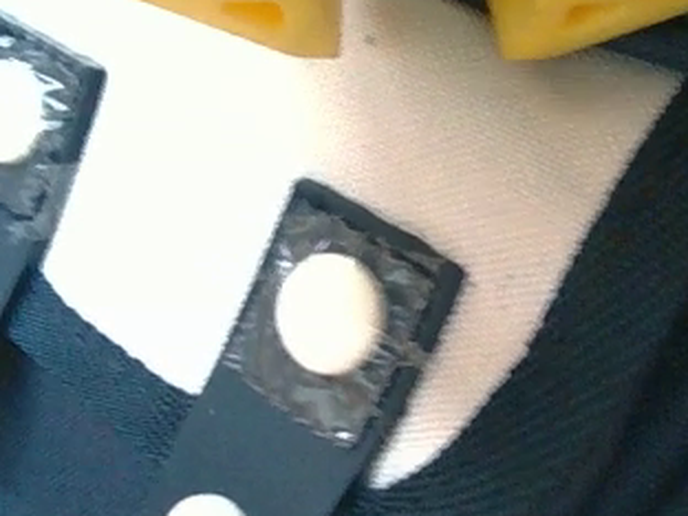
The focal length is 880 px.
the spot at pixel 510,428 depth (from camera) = 0.090 m
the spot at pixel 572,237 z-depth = 0.088 m
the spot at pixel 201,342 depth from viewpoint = 0.115 m
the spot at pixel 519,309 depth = 0.090 m
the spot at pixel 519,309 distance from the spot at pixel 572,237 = 0.009 m
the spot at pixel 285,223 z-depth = 0.102 m
